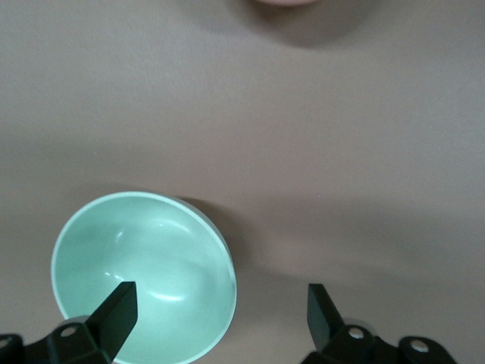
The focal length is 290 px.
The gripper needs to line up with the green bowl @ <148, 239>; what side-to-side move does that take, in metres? left 0.070 metres
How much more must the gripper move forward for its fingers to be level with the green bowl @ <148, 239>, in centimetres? 8.7 centimetres
